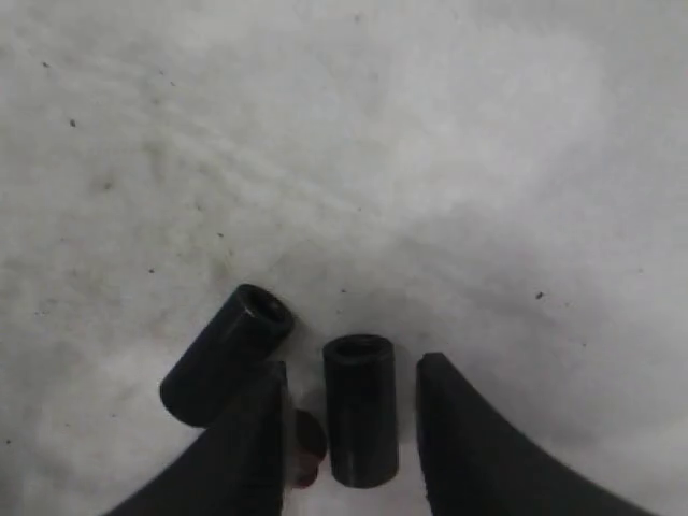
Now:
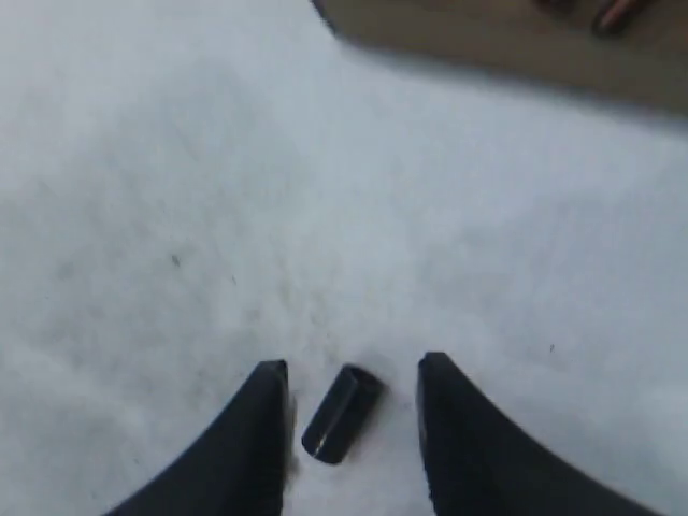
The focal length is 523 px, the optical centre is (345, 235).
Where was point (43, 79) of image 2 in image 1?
out of view
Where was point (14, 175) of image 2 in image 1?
out of view
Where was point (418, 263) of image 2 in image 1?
[381, 55]
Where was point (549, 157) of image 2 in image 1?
out of view
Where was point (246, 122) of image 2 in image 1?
out of view
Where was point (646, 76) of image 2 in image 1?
out of view
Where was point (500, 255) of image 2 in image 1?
[528, 59]
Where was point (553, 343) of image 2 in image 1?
[578, 221]
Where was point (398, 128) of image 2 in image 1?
out of view
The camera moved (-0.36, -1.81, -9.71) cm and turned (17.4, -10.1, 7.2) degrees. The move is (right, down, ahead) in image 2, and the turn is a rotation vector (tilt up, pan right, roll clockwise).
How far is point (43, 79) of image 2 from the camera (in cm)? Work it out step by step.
In image 1: out of view, so can't triangulate
Depth by eye ~ 27.9 cm
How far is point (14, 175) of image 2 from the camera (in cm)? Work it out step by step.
In image 1: out of view, so can't triangulate
Depth by eye ~ 27.6 cm
